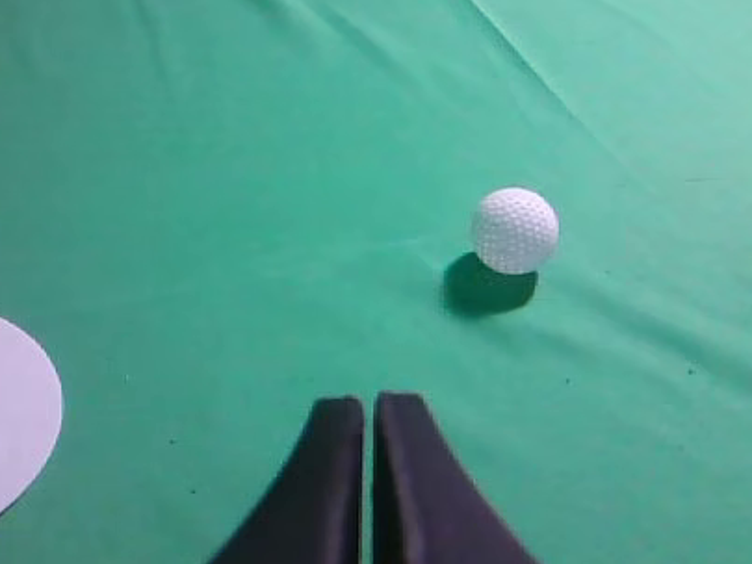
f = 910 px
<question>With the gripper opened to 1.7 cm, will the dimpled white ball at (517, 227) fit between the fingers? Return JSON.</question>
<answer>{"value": false}</answer>
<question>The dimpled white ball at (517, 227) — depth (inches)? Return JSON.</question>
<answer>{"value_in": 15.6}</answer>
